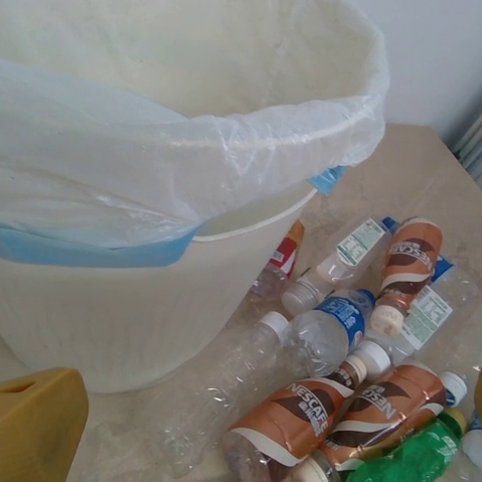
Q1. What's the camera depth reading for the pale plastic bag at (120, 122) (millimeters)?
A1. 109 mm.

Q2. Width of the blue-capped bottle at (323, 333) please. (Unit: millimeters)
A2. 55 mm.

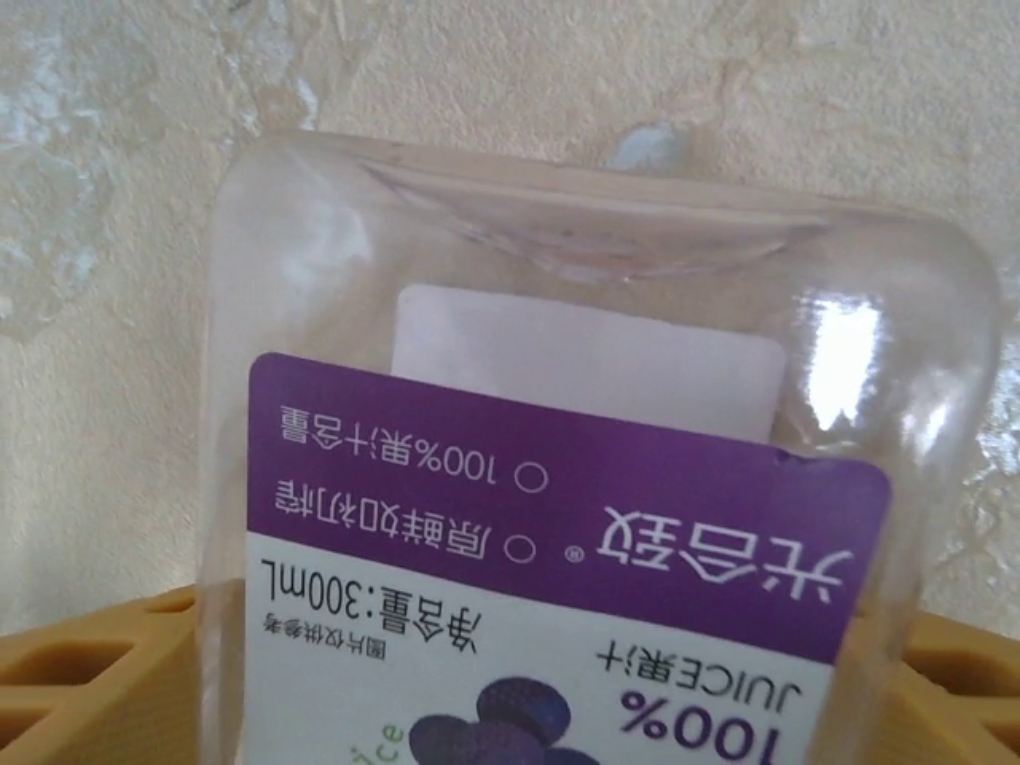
Q3. What's the camera depth reading for the purple label at (730, 541) (millimeters)?
A3. 56 mm.

Q4. Width of the purple label at (730, 541) please. (Unit: millimeters)
A4. 18 mm.

